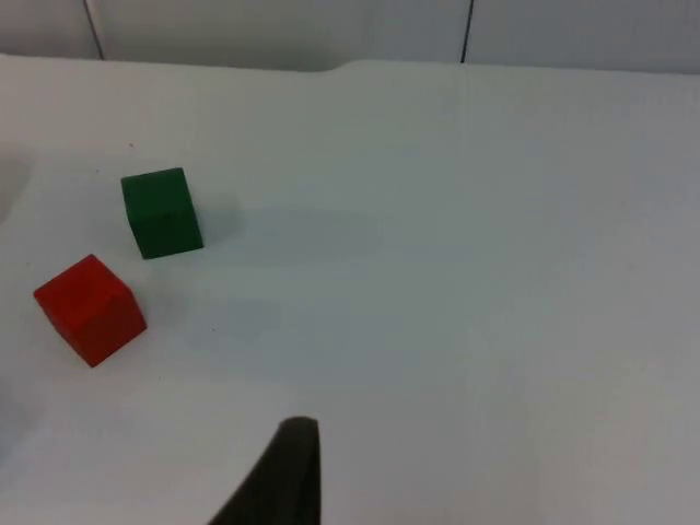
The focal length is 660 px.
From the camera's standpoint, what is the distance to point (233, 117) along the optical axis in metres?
0.65

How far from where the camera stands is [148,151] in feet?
2.04

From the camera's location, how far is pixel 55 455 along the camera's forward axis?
44.2cm

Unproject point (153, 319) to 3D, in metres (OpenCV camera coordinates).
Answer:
(-0.148, 0.029, 0.507)

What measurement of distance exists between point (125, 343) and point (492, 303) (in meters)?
0.28

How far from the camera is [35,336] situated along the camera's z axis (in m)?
0.50

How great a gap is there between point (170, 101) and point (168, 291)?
0.782ft

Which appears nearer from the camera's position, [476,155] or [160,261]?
[160,261]

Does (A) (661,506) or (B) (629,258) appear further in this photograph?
(B) (629,258)

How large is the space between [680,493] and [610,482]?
4.4 cm

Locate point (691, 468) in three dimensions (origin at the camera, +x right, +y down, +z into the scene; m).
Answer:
(0.224, 0.123, 0.440)

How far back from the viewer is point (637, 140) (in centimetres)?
64.1

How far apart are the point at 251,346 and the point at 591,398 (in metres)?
0.25

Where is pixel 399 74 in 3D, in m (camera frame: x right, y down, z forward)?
(0.053, -0.217, 0.701)

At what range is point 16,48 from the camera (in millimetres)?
749

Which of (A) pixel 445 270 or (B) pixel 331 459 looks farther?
(A) pixel 445 270

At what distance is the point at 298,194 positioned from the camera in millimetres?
591

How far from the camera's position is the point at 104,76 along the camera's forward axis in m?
0.69

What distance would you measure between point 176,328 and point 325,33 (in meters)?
0.38

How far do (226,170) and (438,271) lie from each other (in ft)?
0.71

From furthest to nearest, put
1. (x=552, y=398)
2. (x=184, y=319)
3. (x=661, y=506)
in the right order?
1. (x=184, y=319)
2. (x=552, y=398)
3. (x=661, y=506)

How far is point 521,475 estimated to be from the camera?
0.44 meters

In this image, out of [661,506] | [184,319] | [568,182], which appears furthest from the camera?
[568,182]
